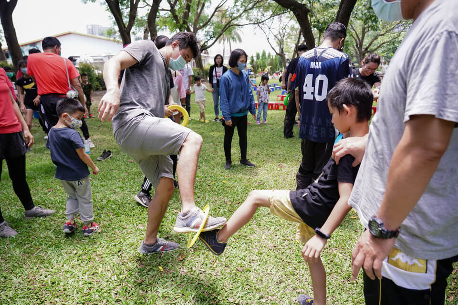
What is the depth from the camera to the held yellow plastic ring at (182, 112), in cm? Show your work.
Opposite edges: (169, 105), (186, 126)
Physical span parallel to the image plane ≈ 27.2 cm
Apparent span = sqrt((186 - 169)^2 + (126 - 105)^2) = 27 px
Focal length ≈ 280 px
Distance from the camera = focal length * physical span / apparent span = 280 * 27.2 / 27 = 282.1 cm
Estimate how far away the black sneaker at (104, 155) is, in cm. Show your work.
Opposite edges: (109, 150), (101, 161)
Physical span parallel to the image plane ≈ 31.7 cm
Apparent span = sqrt((109 - 101)^2 + (161 - 150)^2) = 14 px
Distance from the camera = focal length * physical span / apparent span = 280 * 31.7 / 14 = 634.0 cm
